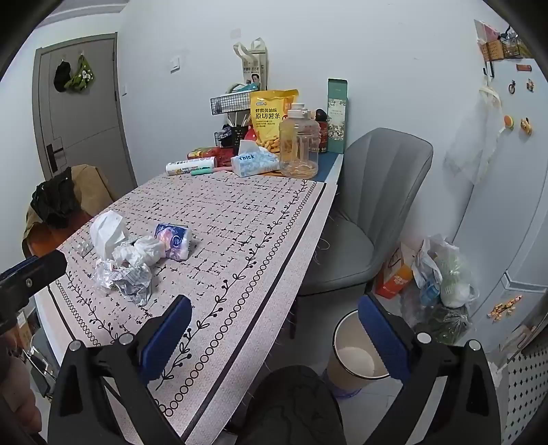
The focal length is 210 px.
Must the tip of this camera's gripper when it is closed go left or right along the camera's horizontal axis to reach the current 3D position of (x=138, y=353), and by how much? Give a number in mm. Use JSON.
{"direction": "left", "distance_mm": 52}

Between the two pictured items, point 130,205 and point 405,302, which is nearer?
point 130,205

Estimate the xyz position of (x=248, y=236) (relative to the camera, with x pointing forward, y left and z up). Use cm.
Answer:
(39.2, 4.8, -0.3)

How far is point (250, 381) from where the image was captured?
0.612 feet

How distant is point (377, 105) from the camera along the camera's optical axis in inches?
29.28

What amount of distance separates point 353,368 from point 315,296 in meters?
0.552

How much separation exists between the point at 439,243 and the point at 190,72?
1719mm

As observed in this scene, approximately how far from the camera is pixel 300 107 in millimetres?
514

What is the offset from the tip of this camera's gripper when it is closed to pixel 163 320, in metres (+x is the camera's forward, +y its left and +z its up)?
(-0.052, 0.050, -0.001)

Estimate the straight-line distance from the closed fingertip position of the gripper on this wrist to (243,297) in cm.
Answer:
16.4

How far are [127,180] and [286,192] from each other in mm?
1916

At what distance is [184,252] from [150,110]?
1561mm

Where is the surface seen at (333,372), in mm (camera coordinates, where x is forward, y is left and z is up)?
(565, -197, -455)

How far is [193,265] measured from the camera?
0.332m

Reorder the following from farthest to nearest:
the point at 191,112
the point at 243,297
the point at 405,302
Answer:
the point at 191,112 → the point at 405,302 → the point at 243,297

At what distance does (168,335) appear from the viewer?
0.250ft

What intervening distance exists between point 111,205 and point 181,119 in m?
0.923

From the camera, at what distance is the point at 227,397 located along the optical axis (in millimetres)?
169

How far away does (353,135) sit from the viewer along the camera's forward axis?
0.875 meters

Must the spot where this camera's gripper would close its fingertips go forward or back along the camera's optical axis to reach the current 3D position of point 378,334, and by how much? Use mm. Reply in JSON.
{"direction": "back", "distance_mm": 47}

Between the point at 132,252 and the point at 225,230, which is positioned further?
the point at 225,230

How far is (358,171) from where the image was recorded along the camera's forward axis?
0.859 meters

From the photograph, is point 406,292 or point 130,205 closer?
point 130,205

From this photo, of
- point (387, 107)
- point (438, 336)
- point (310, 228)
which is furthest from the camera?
point (387, 107)

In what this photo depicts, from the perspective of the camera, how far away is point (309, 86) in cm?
81.6

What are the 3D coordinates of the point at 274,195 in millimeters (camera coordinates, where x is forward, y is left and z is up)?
(531, -1, 100)

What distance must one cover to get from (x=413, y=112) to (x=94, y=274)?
122.8 centimetres
